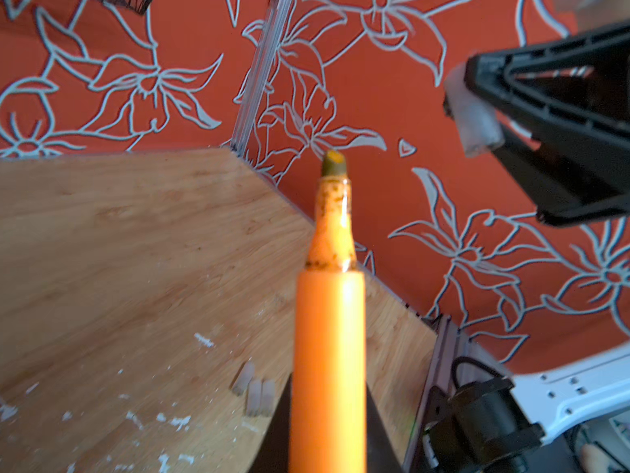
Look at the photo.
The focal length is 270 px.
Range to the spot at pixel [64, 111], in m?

The camera is 0.477 m from the spot at pixel [64, 111].

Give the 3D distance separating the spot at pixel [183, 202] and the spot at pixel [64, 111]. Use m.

Estimated: 0.236 m.

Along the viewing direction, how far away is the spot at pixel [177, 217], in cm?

About 50.7 cm from the camera.

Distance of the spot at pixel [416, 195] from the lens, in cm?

Roughly 61.7 cm.

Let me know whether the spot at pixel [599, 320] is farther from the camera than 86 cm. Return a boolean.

False

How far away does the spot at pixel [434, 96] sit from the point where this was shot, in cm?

It's about 54.4 cm away.

